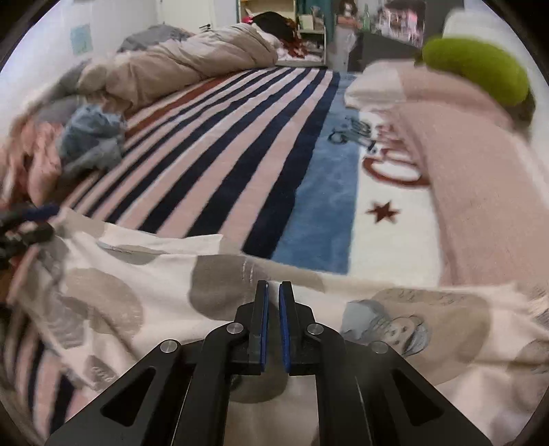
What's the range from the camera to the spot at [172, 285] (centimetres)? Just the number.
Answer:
14.4
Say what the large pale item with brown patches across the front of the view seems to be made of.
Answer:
It seems to be made of soft fabric.
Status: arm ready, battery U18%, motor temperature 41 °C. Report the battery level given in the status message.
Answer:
U18%
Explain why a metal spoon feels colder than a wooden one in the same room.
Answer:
Metal conducts heat away from your hand faster than wood does.
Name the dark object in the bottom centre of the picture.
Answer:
Black gripper fingers
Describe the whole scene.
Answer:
A black gripper reaches over a rumpled cream cloth with brown patches and printed drawings. Behind it lies striped fabric in pink and dark blue beside a blue and white section with red markings. Heaps of cloth sit at the sides, and the background is a blurry, cluttered room.
